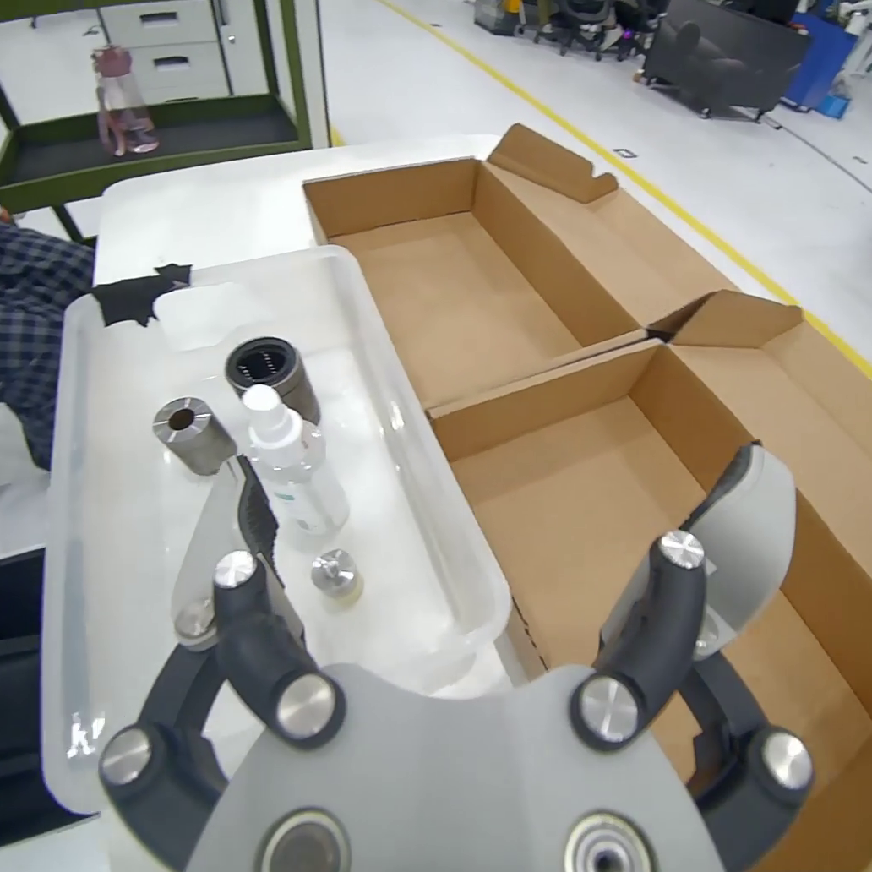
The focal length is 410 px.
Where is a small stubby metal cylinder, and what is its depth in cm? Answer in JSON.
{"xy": [183, 426], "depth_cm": 28.6}
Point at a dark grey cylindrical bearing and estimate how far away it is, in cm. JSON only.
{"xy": [263, 361], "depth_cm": 30.0}
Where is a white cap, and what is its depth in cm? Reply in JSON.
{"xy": [274, 426], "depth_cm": 19.5}
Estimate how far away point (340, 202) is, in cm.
44.7
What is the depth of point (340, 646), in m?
0.26
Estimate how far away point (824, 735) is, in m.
0.25
